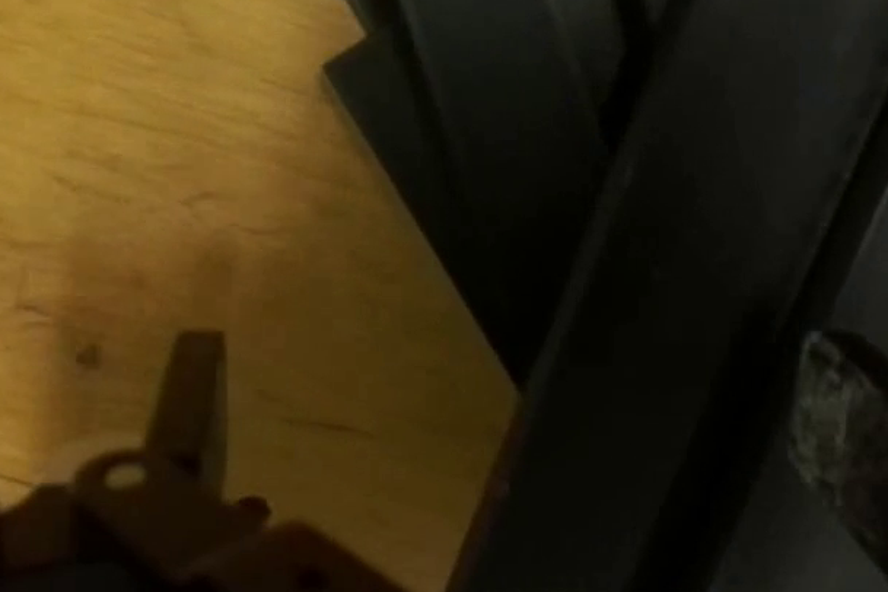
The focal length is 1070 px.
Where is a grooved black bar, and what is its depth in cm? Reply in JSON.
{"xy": [772, 73], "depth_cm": 16.6}
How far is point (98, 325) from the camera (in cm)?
22.6
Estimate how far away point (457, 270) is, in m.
0.203
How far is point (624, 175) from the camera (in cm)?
17.1
